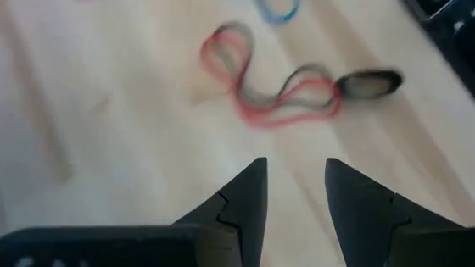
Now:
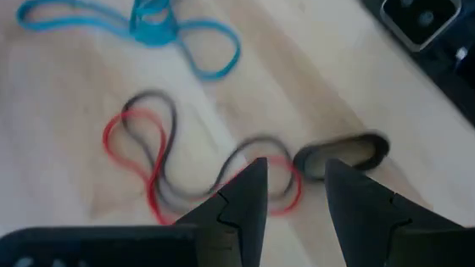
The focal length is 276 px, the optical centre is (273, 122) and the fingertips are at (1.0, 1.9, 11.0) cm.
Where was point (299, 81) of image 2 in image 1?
[340, 30]
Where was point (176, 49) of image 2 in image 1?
out of view
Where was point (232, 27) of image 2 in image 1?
out of view
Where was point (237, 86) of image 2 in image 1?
[296, 28]
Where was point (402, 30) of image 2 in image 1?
[419, 4]
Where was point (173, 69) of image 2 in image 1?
[250, 11]
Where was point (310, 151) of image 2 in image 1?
[346, 78]
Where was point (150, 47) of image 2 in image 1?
out of view
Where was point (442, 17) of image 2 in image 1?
out of view
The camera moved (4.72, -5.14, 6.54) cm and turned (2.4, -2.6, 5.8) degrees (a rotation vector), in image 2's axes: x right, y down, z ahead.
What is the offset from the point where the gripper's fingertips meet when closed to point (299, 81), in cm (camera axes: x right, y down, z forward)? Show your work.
Match in image 1: (340, 30)
Lens distortion: small
With the camera's turn undone = (340, 30) rotated by (-2.4, 2.6, -5.8) degrees = (343, 35)
Parallax in y = 35 - 81 = -46 px
Pixels from centre = 35 - 122 = -87 px
Depth = (focal length * move down - pixels from centre * move ahead) / parallax = (276 * (-5.14) - (-87) * 6.54) / (-46) = (-1418.64 - (-568.98)) / (-46) = -849.66 / (-46) = 18.5 cm
Right of the camera = (x - centre x) * depth / focal length = (299 - 273) * 18.5 / 276 = 1.7 cm
Down from the camera = (y - centre y) * depth / focal length = (81 - 122) * 18.5 / 276 = -2.7 cm
Offset = (right, down, depth) - fingertips = (1.7, -2.7, 18.5) - (1.0, 1.9, 11.0) = (0.7, -4.6, 7.5) cm
Would closing now pinch that exact spot? no
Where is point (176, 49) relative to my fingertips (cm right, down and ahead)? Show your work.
Match in image 1: out of view, so can't triangulate
Depth ~ 18.8 cm
Right of the camera = (x - centre x) * depth / focal length = (176 - 273) * 18.8 / 276 = -6.6 cm
Down from the camera = (y - centre y) * depth / focal length = (49 - 122) * 18.8 / 276 = -5.0 cm
Offset = (right, down, depth) - fingertips = (-6.6, -5.0, 18.8) - (1.0, 1.9, 11.0) = (-7.6, -6.9, 7.8) cm
Would closing now pinch that exact spot? no
